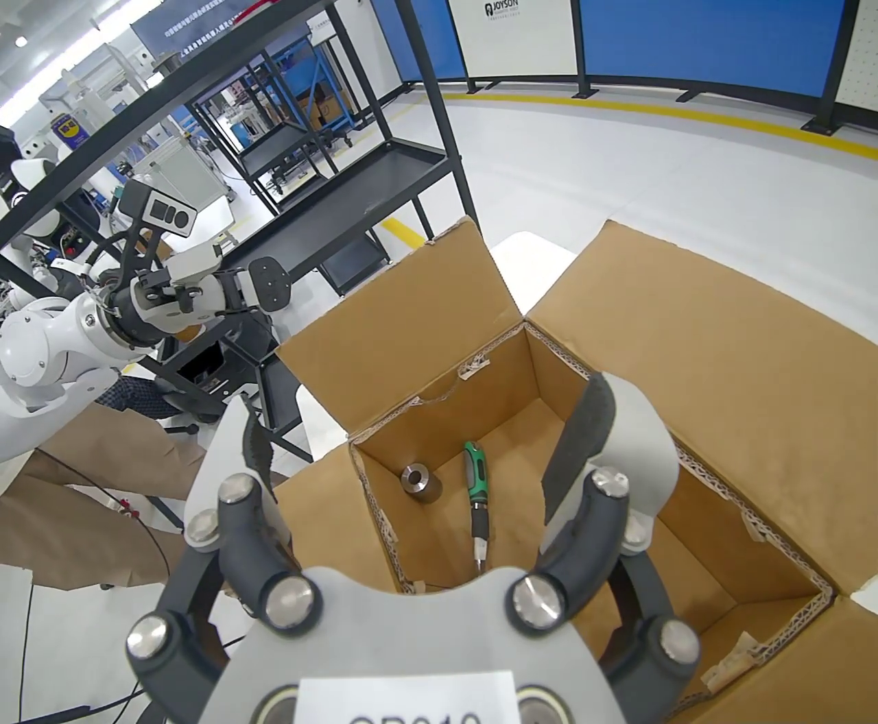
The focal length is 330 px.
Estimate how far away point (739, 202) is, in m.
1.27
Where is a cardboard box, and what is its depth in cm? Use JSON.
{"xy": [763, 391], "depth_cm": 21.2}
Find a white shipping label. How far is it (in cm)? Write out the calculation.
Pixel: (455, 697)
Edges: (298, 697), (516, 697)
Apparent size = 516 − 298 = 218 px
Real size ≈ 3.5 cm
Distance = focal length × real size / apparent size = 330 × 3.5 / 218 = 5.3 cm
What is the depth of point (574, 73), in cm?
215.8
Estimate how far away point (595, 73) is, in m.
2.04
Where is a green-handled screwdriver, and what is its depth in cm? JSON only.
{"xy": [477, 468], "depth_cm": 41.3}
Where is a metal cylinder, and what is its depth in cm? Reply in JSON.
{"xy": [416, 478], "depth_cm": 41.4}
